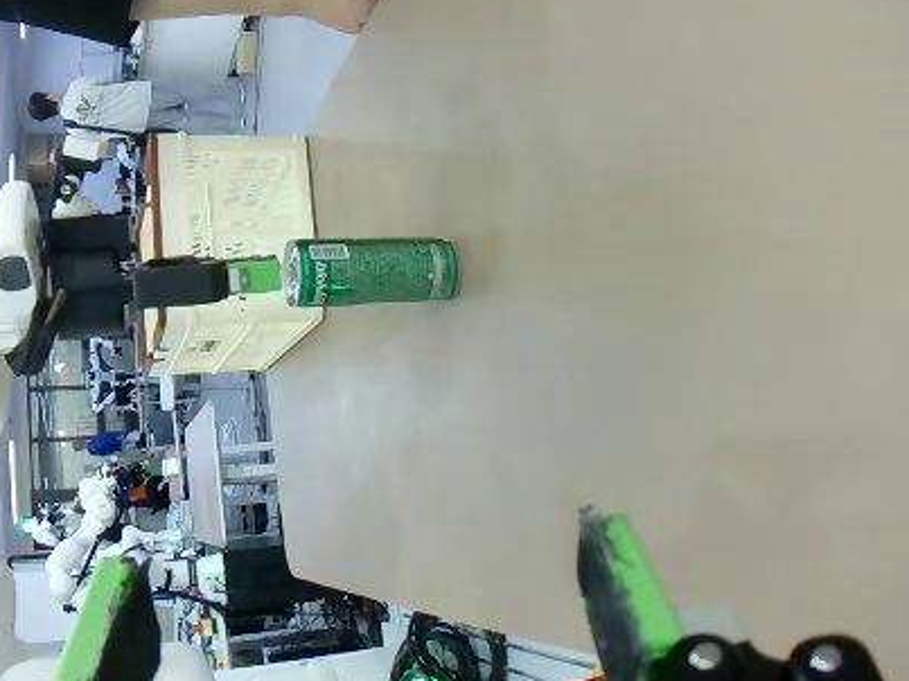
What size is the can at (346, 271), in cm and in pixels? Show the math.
Actual size ≈ 13.9 cm
Edges: (282, 273), (458, 269)
Size in pixels = √((458 − 282)² + (273 − 269)²) = 176 px
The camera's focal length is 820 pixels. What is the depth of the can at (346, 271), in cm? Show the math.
Distance = focal length × actual size ÷ size in pixels = 820 × 13.9 ÷ 176 = 64.8 cm
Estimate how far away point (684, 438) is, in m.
0.407
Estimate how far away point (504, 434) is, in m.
0.587
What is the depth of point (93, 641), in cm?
12.2
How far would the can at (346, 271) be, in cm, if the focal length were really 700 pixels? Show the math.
Distance = focal length × actual size ÷ size in pixels = 700 × 13.9 ÷ 176 = 55.3 cm
